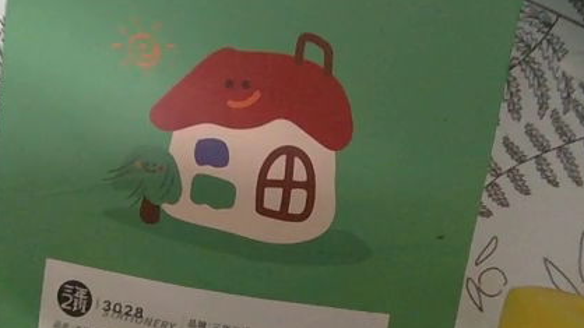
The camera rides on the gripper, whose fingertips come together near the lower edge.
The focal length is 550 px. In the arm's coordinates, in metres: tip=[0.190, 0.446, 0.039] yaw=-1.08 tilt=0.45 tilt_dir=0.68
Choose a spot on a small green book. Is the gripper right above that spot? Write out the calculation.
Small green book: at (260, 97)
Where the gripper would land: (231, 307)
Gap right in the image ≈ 0.007 m
Gap up in the image ≈ 0.038 m
Image right, in the arm's axes = (cos(yaw), sin(yaw)) = (cos(-1.08), sin(-1.08)) = (0.471, -0.882)
Image up, in the arm's axes = (-sin(yaw), cos(yaw)) = (0.882, 0.471)
Move = gap right · image right + gap up · image up = 0.007 · (0.471, -0.882) + 0.038 · (0.882, 0.471) = (0.037, 0.012) m
Goal = tip + move = (0.190, 0.446) + (0.037, 0.012) = (0.227, 0.458) m
Distance to move = √(0.037² + 0.012²) = 0.039 m
Lined up (within 0.02 m)? 0.039 ≥ 0.02, so no
